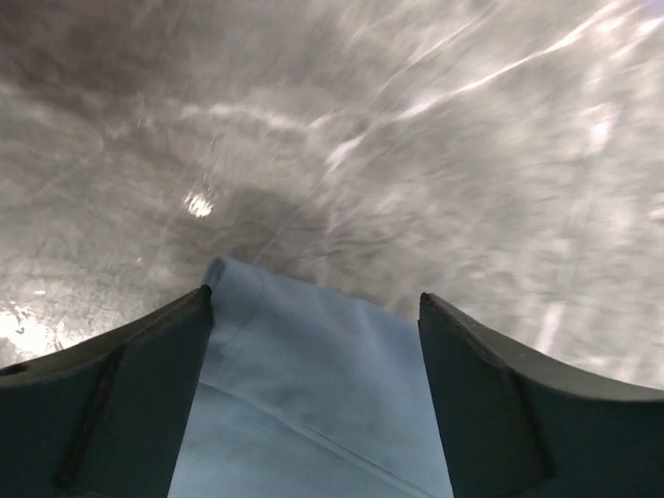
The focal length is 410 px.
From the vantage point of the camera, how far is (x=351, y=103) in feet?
0.59

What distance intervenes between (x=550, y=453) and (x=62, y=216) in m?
0.17

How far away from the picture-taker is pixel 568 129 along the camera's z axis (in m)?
0.21

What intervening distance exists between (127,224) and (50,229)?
0.03 metres

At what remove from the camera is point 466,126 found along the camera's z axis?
194 mm

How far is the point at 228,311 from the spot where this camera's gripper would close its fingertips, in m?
0.04

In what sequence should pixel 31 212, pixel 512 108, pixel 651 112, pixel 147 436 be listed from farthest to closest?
pixel 651 112 > pixel 512 108 > pixel 31 212 > pixel 147 436

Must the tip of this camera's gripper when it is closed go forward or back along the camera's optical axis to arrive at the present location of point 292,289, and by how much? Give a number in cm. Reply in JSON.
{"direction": "forward", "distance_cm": 2.5}

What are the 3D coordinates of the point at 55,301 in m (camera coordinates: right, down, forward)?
(-0.106, 0.019, 0.155)

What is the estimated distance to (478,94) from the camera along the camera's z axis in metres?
0.19

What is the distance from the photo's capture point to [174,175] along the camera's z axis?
16.3cm

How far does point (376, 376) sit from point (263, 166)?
10.5 cm

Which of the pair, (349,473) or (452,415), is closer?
(452,415)

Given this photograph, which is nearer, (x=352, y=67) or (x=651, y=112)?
(x=352, y=67)

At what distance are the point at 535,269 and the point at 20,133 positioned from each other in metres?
0.23

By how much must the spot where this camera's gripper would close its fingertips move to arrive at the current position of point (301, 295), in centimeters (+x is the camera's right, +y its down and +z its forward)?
(-0.7, 0.1, 2.6)

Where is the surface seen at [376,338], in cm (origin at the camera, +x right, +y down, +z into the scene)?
(2.1, 4.0, 18.5)

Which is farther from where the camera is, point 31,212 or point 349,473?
point 349,473

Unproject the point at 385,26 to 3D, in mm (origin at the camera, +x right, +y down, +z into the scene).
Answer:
(25, -101, 181)

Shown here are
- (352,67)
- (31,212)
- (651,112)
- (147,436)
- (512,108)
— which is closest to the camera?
(147,436)

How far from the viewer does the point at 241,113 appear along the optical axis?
0.550ft

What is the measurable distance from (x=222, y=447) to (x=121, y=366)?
10.7 centimetres

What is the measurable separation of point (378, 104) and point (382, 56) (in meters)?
0.02

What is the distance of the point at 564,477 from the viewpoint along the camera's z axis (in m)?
0.06

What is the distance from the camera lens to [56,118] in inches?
5.96

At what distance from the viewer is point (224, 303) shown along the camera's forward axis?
0.537 feet

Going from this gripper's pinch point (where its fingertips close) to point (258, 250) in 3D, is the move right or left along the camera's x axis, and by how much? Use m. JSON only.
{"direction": "left", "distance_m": 0.025}
